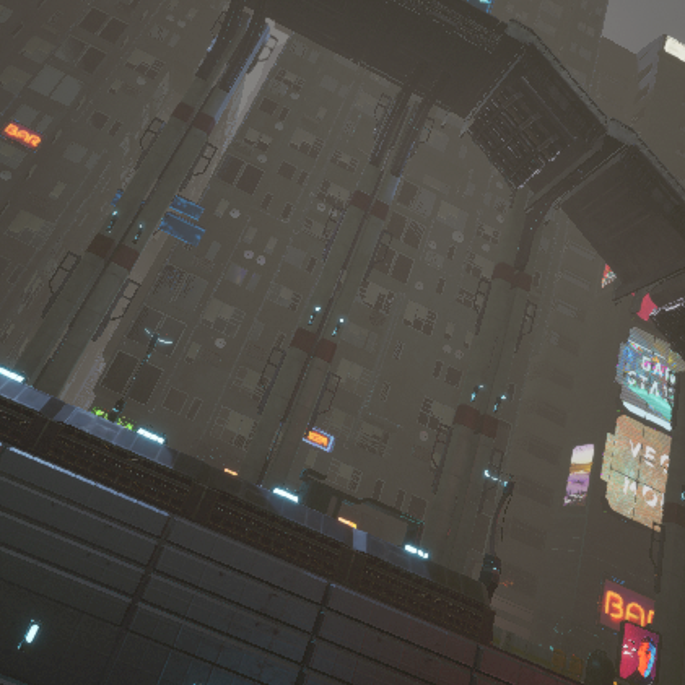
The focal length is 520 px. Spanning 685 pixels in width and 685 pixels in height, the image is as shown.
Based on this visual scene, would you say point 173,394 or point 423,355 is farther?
point 423,355

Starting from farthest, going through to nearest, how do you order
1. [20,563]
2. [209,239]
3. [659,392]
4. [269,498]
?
[659,392]
[209,239]
[269,498]
[20,563]

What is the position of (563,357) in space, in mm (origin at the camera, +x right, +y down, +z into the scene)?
(16535, 1167, 42079)

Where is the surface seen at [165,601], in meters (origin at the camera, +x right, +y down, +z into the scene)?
(-5.82, 8.42, 16.29)

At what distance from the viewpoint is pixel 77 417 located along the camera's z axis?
1777 cm

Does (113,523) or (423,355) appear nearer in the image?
(113,523)

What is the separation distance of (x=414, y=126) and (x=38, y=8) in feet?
87.8

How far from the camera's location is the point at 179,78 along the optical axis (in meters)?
37.7

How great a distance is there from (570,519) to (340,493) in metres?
20.4

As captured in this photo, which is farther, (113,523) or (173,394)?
(173,394)

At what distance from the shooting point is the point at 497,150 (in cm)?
2931

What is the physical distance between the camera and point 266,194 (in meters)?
35.3

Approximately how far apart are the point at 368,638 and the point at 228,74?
27.6 m

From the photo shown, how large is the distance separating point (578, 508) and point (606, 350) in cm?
1180

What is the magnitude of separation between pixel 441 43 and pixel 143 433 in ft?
80.5

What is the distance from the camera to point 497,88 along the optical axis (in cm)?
2979

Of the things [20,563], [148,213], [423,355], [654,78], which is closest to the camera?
[20,563]

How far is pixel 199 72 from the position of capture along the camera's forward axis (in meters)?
27.8

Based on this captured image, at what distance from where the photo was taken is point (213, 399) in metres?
29.9

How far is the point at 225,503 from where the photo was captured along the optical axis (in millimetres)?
18375

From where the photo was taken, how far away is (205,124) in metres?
27.2

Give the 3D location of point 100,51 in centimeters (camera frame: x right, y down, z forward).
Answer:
(-1617, -1928, 3291)

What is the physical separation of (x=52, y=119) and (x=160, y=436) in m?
23.0
